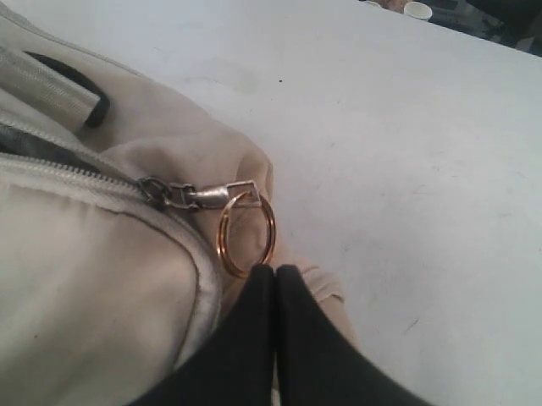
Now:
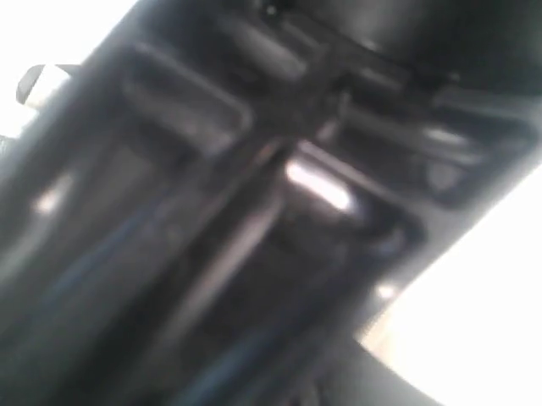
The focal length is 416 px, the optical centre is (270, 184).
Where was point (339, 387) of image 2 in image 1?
on the gripper
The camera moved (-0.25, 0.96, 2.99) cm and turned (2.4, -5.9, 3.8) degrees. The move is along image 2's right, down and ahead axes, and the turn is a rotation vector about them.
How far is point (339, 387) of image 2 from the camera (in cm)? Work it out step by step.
Match in image 1: it moves with the camera, so can't triangulate
Depth ≈ 6.4 cm
